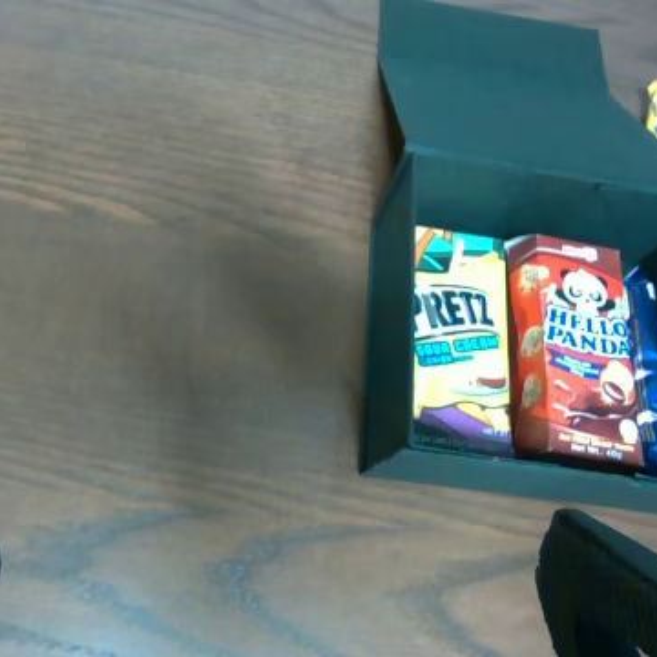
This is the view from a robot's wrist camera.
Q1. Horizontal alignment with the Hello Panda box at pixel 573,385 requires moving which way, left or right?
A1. Right.

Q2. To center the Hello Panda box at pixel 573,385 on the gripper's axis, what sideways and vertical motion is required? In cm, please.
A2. Right: 17.6 cm; down: 10.4 cm.

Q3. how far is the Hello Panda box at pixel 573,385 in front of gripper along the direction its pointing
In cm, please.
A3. 21.7 cm.

